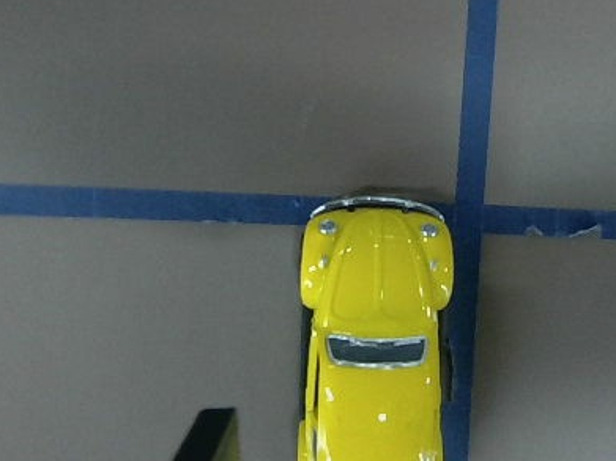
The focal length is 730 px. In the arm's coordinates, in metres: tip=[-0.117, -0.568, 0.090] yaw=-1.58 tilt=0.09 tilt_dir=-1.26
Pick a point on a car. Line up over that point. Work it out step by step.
Car: pixel (375, 252)
Going straight down, the gripper lands at: (427, 345)
Offset right in the picture ≈ -0.014 m
Offset up in the picture ≈ 0.026 m
Picture right, in the arm's axes = (cos(yaw), sin(yaw)) = (cos(-1.58), sin(-1.58)) = (-0.009, -1.000)
Picture up, in the arm's axes = (-sin(yaw), cos(yaw)) = (1.000, -0.009)
Move = offset right × picture right + offset up × picture up = -0.014 × (-0.009, -1.000) + 0.026 × (1.000, -0.009) = (0.026, 0.014) m
Target = tip + move = (-0.117, -0.568) + (0.026, 0.014) = (-0.091, -0.554) m
Distance to move = √(0.026² + 0.014²) = 0.030 m
Lined up already (within 0.02 m)? 0.030 ≥ 0.02, so no
